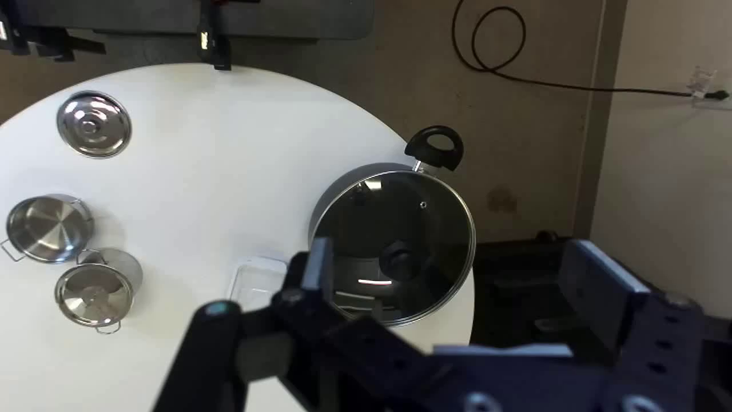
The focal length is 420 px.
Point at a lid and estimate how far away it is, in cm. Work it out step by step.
Position in the image: (92, 119)
Edge pixels: (72, 147), (117, 102)
Apparent size = sqrt((117 - 72)^2 + (147 - 102)^2) = 64 px
Actual size: about 8.9 cm
Depth = focal length * actual size / apparent size = 420 * 8.9 / 64 = 58.4 cm
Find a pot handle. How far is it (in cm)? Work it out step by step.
Position in the image: (438, 158)
Edge pixels: (413, 136), (462, 154)
Apparent size = sqrt((462 - 413)^2 + (154 - 136)^2) = 52 px
Actual size: about 7.3 cm
Depth = focal length * actual size / apparent size = 420 * 7.3 / 52 = 59.0 cm
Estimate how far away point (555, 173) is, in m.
1.595
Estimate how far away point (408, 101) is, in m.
1.400
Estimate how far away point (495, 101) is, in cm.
146.5
